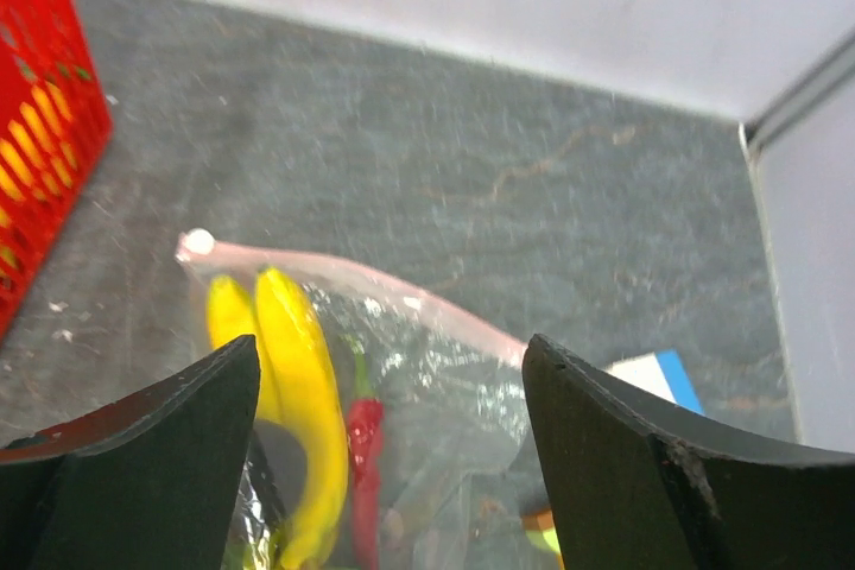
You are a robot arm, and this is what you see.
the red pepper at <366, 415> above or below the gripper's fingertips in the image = below
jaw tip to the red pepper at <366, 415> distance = 0.213 meters
